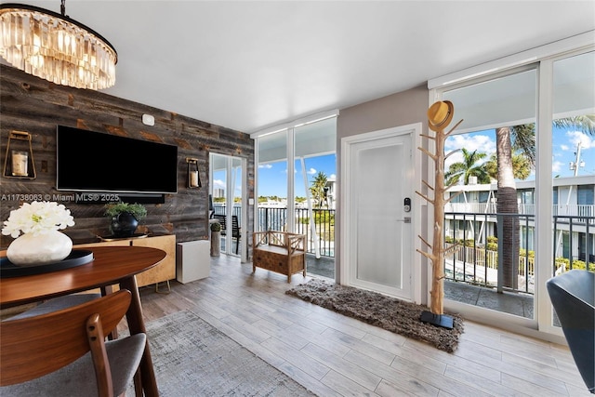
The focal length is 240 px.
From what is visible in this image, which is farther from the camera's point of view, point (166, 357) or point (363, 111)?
point (363, 111)

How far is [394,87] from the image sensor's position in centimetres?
279

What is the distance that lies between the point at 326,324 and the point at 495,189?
9.34 feet

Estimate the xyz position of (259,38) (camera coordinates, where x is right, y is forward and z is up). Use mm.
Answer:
(-309, 1962, 1312)

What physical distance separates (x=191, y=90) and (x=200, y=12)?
1.33m

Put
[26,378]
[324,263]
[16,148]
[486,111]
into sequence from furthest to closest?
[324,263] → [486,111] → [16,148] → [26,378]

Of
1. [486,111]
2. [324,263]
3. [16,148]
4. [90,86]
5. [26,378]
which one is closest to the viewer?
[26,378]

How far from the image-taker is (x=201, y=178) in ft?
13.0

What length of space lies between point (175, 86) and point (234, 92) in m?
0.67

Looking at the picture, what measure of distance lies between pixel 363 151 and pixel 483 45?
1.55 metres

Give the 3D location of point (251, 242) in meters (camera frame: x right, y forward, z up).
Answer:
(-0.90, 4.68, -0.85)

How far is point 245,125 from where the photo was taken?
425 centimetres

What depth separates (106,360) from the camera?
2.62ft

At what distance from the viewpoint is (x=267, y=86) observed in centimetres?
281

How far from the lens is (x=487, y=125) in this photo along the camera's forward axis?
9.42 feet

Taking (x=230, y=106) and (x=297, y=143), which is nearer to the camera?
(x=230, y=106)

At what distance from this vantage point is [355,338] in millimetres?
2086

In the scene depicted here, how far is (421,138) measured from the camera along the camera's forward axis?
2736 millimetres

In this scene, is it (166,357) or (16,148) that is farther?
(16,148)

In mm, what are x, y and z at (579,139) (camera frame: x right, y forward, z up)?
(2464, 2088, 511)

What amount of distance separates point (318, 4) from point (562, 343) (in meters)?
3.28

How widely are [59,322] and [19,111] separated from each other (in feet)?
9.72

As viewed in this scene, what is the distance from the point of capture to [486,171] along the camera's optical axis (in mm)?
3348
